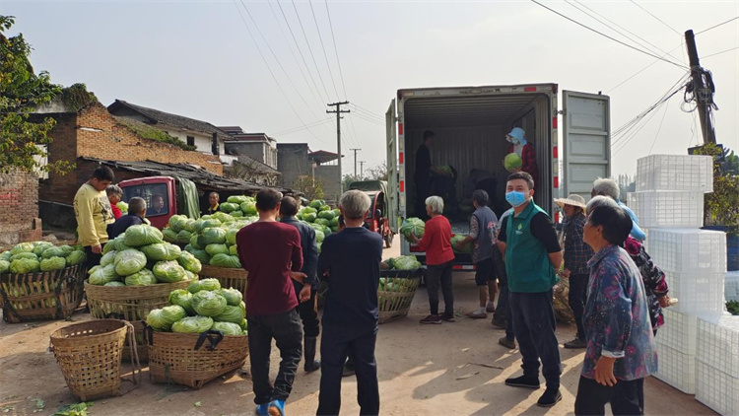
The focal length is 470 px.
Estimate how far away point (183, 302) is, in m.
4.816
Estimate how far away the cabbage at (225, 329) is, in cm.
459.8
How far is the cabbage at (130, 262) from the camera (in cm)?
517.2
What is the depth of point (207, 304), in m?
4.652
